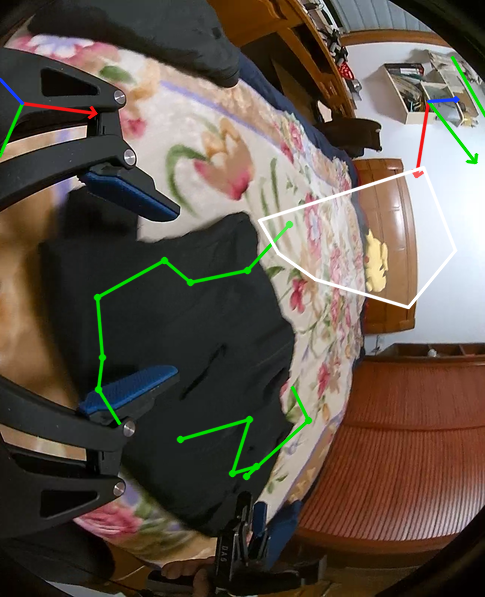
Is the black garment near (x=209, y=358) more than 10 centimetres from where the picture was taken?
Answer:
Yes
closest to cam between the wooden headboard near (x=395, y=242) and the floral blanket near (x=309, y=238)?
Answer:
The floral blanket
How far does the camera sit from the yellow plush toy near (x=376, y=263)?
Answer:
135.0 centimetres
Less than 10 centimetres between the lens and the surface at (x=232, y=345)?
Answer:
No
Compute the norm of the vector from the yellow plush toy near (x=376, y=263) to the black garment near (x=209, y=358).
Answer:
153.6 centimetres
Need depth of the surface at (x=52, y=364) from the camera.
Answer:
13.1 centimetres
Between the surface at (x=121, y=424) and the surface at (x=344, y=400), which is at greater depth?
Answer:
The surface at (x=344, y=400)
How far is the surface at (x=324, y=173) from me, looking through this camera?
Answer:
83.6 centimetres
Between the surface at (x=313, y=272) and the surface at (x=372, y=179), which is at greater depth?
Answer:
The surface at (x=372, y=179)
